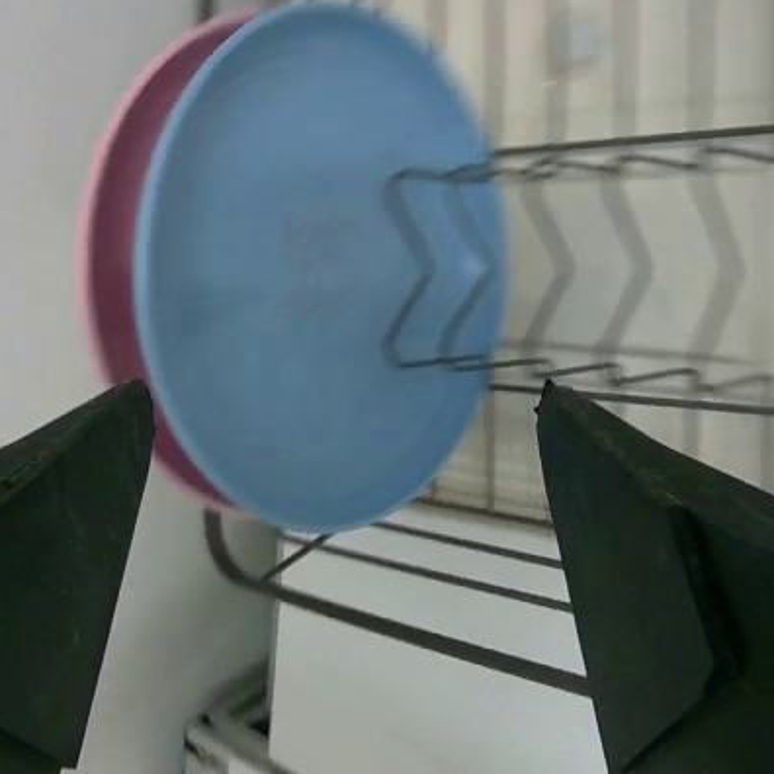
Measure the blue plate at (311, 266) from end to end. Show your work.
Physical size: about 19.3 cm
Edges: (321, 0), (321, 532)
Apparent size = 532 - 0 = 532 px
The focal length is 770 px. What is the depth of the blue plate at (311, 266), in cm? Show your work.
Distance = focal length * physical size / apparent size = 770 * 19.3 / 532 = 27.9 cm
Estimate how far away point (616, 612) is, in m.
0.102
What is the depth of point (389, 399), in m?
0.327
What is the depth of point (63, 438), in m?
0.112
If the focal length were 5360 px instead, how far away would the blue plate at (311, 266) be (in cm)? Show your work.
Distance = focal length * physical size / apparent size = 5360 * 19.3 / 532 = 194.5 cm
